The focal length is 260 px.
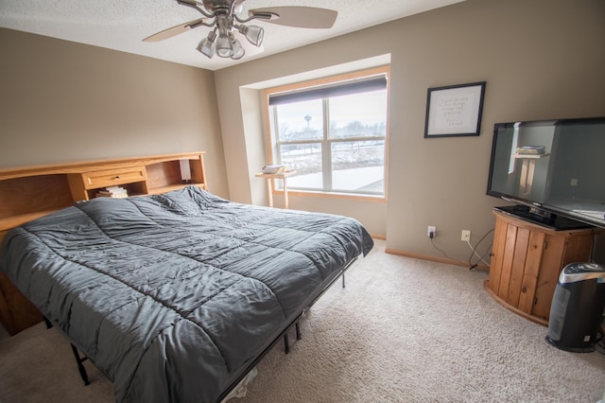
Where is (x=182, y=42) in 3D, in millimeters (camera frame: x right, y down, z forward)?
(-1243, -1656, 2707)

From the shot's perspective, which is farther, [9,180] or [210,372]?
[9,180]

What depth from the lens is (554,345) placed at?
64.9 inches

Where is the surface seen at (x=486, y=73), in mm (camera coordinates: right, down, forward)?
(1582, -1102, 2240)

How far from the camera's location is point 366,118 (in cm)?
345

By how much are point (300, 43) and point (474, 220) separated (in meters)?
2.66

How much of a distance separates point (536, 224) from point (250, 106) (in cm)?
361

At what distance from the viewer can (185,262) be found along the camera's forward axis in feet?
5.17

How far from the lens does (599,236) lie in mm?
1932

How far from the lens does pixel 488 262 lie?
2541 mm

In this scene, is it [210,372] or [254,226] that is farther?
[254,226]

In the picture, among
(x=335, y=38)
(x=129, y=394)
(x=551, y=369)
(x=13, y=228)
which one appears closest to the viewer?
(x=129, y=394)

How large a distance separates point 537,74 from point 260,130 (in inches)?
130

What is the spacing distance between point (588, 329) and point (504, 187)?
42.1 inches

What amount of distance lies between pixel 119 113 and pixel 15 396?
8.42ft

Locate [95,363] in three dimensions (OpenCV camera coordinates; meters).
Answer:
(-0.88, 0.69, 1.11)

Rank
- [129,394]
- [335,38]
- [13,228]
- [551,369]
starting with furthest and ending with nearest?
1. [335,38]
2. [13,228]
3. [551,369]
4. [129,394]

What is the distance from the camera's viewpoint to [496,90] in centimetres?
223

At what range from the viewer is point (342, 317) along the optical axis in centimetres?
202

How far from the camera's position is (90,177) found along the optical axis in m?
2.48

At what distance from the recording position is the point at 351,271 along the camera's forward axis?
2682 millimetres

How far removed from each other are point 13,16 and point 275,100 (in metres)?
2.71

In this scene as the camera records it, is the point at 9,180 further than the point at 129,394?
Yes
